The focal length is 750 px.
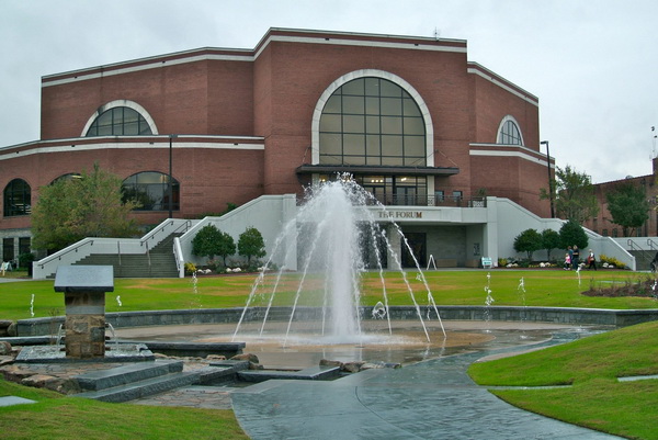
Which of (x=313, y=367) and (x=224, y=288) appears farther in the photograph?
(x=224, y=288)

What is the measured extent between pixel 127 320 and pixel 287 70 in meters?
34.3

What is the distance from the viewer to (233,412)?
890 centimetres

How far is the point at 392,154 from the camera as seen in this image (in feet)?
185

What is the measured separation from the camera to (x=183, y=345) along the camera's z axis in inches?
610

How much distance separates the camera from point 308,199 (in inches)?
2055

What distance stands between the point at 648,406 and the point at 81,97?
64.5 meters

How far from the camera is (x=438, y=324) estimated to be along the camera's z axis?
23.4 m

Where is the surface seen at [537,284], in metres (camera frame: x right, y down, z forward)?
(9.13, 2.83, 32.88)

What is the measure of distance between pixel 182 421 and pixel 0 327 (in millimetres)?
13129

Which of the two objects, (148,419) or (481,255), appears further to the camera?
(481,255)

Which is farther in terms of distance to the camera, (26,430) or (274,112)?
(274,112)

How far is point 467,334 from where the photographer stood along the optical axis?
2009 centimetres

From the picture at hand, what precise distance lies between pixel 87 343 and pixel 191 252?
34806 millimetres

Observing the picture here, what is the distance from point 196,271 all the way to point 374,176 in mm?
17625

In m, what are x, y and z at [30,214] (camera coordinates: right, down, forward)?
(-23.08, -0.42, 58.09)

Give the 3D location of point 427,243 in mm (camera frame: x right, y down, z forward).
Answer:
(7371, 1730, 56500)

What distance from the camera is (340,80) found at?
5544cm

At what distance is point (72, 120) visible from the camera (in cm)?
6619

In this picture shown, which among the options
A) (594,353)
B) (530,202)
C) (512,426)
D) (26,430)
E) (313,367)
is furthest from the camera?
(530,202)

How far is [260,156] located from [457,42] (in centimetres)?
1772

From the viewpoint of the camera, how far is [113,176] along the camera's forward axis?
4684 cm

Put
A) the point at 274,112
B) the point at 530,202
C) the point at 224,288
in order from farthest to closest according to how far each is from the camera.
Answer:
the point at 530,202 > the point at 274,112 > the point at 224,288
